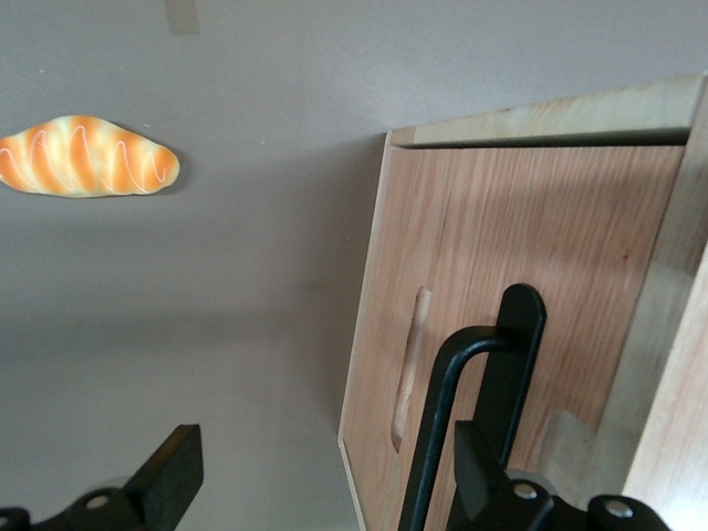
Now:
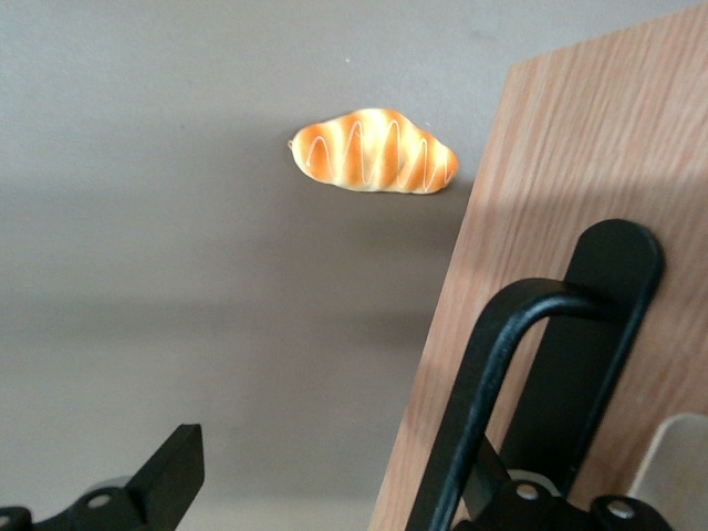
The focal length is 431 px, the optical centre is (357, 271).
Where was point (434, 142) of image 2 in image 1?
[137, 142]
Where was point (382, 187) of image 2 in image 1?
[89, 191]
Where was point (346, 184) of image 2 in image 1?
[51, 191]
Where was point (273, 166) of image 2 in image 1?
out of view
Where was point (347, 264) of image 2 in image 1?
[91, 270]
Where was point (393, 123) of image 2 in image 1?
[78, 129]
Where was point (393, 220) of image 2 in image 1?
[130, 223]
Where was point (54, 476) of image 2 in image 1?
out of view
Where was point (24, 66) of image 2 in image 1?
out of view
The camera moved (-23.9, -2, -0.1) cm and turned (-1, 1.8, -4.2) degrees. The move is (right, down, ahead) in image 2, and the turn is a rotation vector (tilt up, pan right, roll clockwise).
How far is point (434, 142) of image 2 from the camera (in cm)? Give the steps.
In image 1: (137, 142)
Lens distortion: small
Without the rotation = (137, 142) rotated by (1, -1.8, 4.2) degrees = (129, 115)
Disparity in x = 129 − 434 = -305 px
Pixels from centre = 129 − 357 = -228 px
Depth = (focal length × move right − pixels from centre × move ahead) ÷ disparity = (431 × (-23.9) − (-228) × (-0.1)) ÷ (-305) = (-10300.9 − 22.8) ÷ (-305) = -10323.7 ÷ (-305) = 33.8 cm
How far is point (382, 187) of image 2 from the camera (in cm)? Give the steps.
In image 1: (89, 191)
Lens distortion: small
Without the rotation = (89, 191) rotated by (1, -1.8, 4.2) degrees = (76, 161)
Disparity in x = 76 − 382 = -306 px
Pixels from centre = 76 − 357 = -281 px
Depth = (focal length × move right − pixels from centre × move ahead) ÷ disparity = (431 × (-23.9) − (-281) × (-0.1)) ÷ (-306) = (-10300.9 − 28.1) ÷ (-306) = -10329 ÷ (-306) = 33.8 cm
